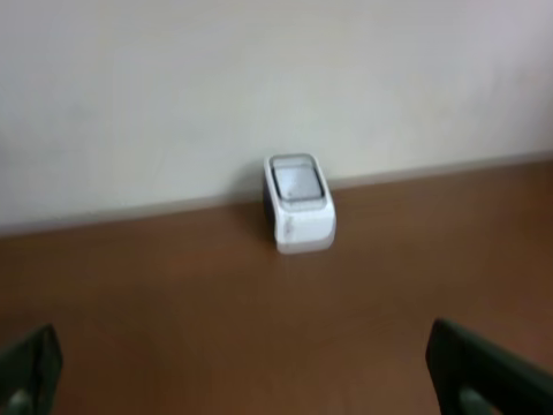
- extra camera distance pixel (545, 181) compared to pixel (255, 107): 8.9 inches
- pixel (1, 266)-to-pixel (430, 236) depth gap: 5.4 inches
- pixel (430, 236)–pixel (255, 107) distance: 13.5 inches
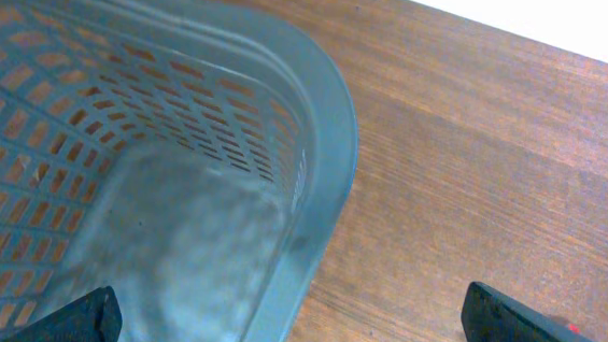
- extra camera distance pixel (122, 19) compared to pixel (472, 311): 3.5 inches
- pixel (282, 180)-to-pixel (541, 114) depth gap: 3.0 inches
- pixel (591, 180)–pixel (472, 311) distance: 17.5 inches
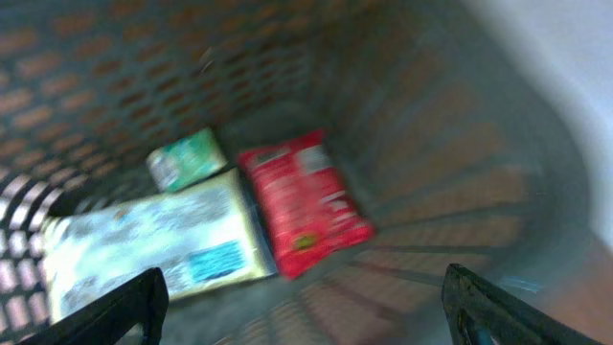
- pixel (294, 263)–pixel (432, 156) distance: 7.6 inches
